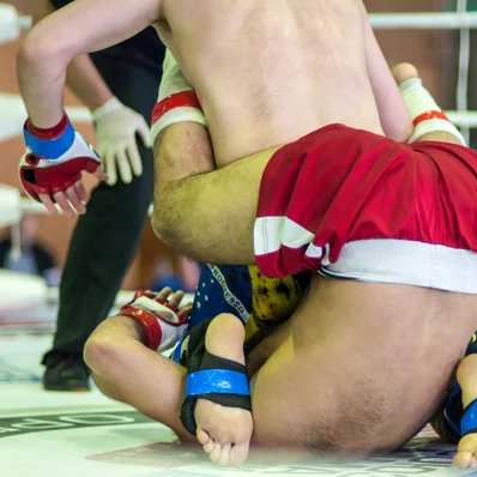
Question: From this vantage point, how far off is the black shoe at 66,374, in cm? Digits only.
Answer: 426.5

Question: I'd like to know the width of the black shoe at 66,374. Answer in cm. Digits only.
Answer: 12.0

